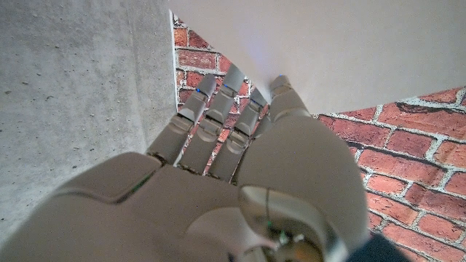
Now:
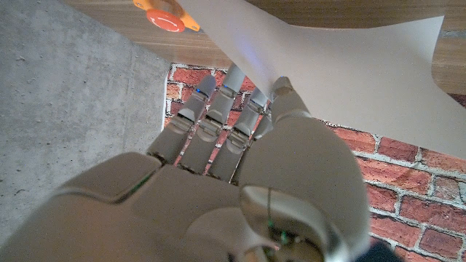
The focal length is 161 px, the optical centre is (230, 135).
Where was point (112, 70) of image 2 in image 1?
out of view
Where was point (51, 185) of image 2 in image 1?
[76, 94]
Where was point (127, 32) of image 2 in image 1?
out of view
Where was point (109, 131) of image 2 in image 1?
[117, 39]
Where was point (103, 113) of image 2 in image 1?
[103, 15]
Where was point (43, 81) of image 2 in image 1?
out of view
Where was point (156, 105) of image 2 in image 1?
[161, 10]
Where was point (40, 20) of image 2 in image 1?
out of view
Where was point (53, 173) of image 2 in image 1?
[74, 82]
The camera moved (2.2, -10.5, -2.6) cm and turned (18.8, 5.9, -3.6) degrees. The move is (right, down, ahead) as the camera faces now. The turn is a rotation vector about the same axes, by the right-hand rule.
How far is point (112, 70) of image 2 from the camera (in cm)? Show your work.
Same point in image 1: out of view, so can't triangulate
Depth by eye ≈ 48.2 cm
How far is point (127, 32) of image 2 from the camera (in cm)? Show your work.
Same point in image 1: out of view, so can't triangulate
Depth by eye ≈ 45.2 cm
